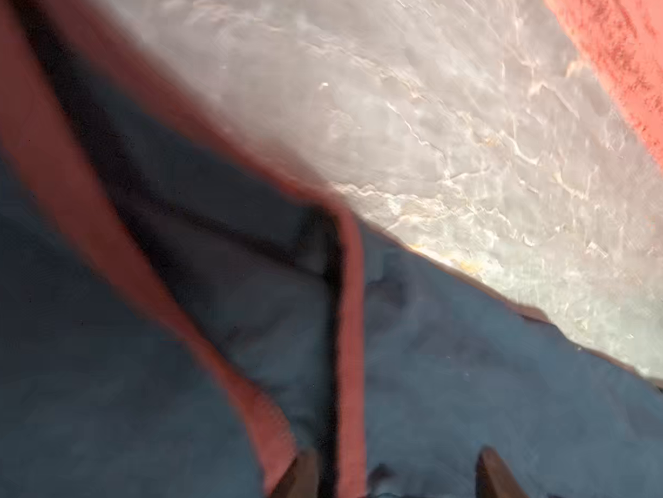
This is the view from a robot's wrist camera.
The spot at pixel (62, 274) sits 14.0 cm from the camera.
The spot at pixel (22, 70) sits 14.4 cm from the camera.
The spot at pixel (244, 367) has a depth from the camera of 16.2 cm.
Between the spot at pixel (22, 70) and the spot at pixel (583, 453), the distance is 37.3 cm.
